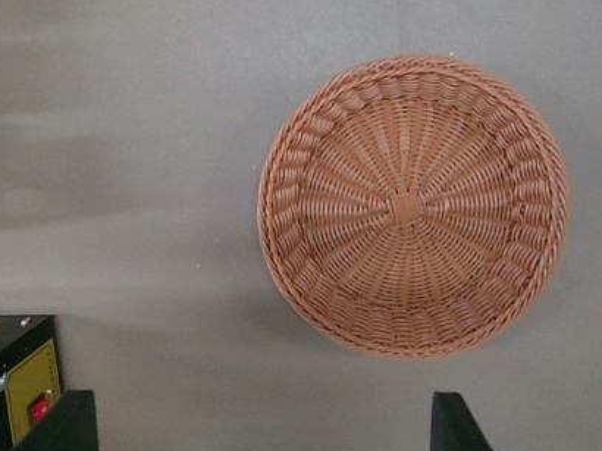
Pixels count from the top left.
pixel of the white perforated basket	Not found
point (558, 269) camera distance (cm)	59.3
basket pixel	(413, 206)
